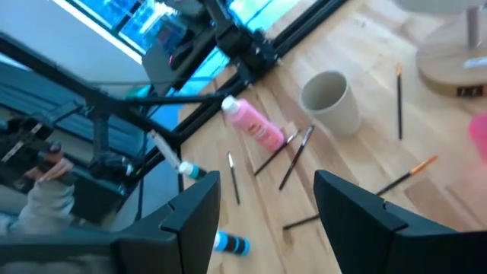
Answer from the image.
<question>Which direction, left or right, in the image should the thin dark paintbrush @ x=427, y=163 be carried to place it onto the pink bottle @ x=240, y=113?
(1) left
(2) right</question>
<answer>(1) left</answer>
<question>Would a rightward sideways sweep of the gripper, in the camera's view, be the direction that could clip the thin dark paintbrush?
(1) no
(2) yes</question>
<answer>(2) yes</answer>
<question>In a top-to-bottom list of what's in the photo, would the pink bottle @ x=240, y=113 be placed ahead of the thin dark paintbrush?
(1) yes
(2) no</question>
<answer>(1) yes</answer>
